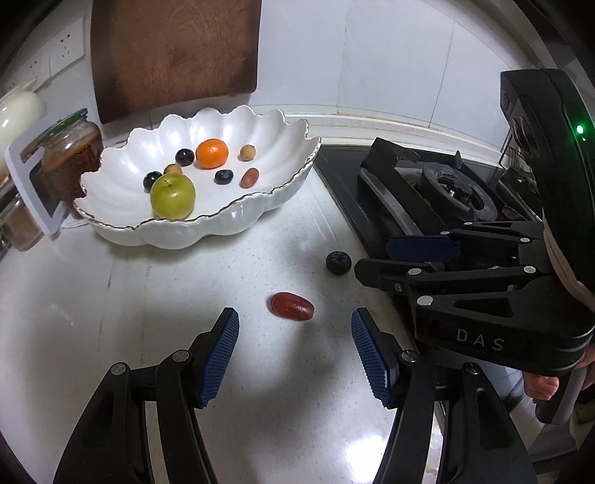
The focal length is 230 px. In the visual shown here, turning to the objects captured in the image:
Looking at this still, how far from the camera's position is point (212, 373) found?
0.247ft

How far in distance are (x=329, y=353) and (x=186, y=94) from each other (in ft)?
1.212

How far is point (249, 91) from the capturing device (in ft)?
0.898

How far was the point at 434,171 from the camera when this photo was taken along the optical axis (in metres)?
0.246

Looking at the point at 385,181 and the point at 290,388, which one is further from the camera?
the point at 385,181

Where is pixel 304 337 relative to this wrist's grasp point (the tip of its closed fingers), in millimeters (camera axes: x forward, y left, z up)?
(27, -7, -26)

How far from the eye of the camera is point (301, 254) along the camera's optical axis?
0.677 feet

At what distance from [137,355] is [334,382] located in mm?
148

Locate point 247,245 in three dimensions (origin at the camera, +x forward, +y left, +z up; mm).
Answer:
(209, 43, 7)

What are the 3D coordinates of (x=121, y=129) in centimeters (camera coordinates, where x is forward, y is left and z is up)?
(26.9, 30.3, 21.6)

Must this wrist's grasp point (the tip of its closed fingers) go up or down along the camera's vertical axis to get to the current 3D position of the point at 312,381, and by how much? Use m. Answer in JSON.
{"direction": "down", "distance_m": 0.051}

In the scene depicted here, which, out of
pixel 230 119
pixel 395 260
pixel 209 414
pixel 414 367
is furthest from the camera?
pixel 230 119

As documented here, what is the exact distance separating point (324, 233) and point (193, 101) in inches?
11.92

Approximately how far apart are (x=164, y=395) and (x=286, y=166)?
0.253 meters

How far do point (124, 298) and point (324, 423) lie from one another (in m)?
0.191

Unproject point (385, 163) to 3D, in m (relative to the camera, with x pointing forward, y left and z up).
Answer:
(0.239, -0.107, 0.105)

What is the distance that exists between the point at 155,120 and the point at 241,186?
231 mm

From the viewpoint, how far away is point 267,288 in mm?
182

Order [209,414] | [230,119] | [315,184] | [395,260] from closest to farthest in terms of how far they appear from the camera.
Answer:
[209,414]
[395,260]
[315,184]
[230,119]

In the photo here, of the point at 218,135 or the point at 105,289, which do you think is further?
the point at 218,135

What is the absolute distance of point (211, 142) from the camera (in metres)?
0.260

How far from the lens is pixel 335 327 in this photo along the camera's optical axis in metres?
0.163

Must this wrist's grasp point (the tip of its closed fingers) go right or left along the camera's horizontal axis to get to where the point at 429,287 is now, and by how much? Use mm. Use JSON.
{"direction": "right", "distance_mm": 63}

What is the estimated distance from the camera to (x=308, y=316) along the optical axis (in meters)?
0.159

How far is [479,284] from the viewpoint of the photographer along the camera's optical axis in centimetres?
7.3

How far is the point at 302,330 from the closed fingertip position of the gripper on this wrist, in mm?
38
